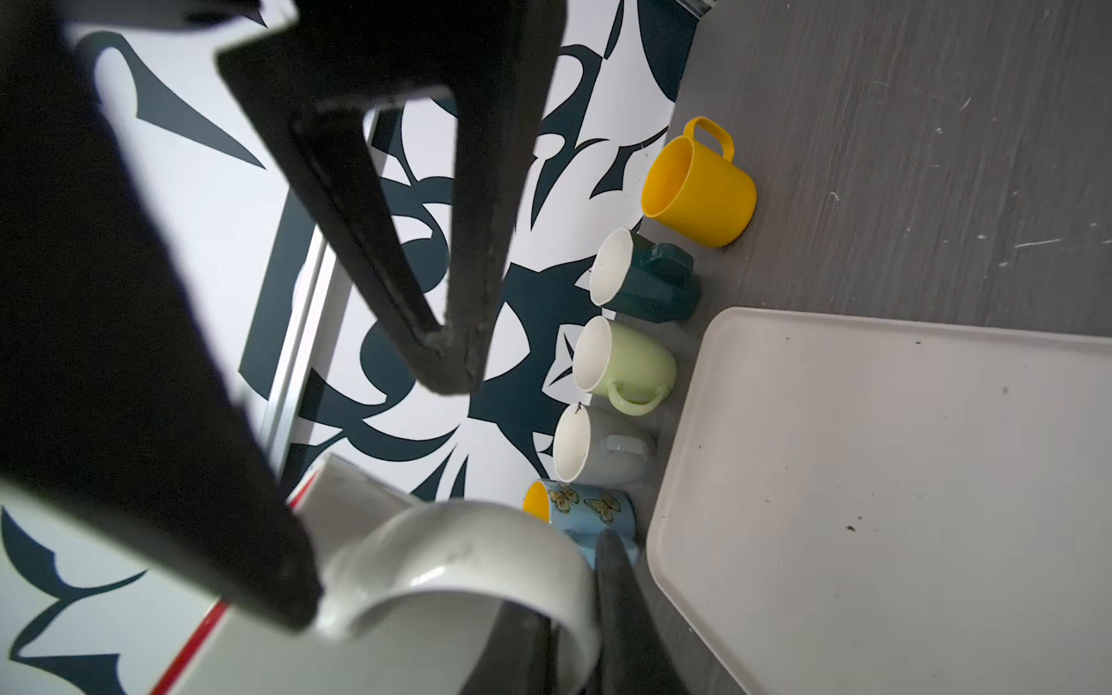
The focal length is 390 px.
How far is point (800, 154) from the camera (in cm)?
38.8
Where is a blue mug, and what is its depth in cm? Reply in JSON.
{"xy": [584, 510], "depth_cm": 43.0}
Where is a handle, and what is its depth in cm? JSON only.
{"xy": [635, 409], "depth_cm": 42.4}
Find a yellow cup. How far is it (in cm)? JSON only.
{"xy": [701, 194], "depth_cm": 38.3}
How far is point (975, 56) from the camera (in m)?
0.275
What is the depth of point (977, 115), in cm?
26.5
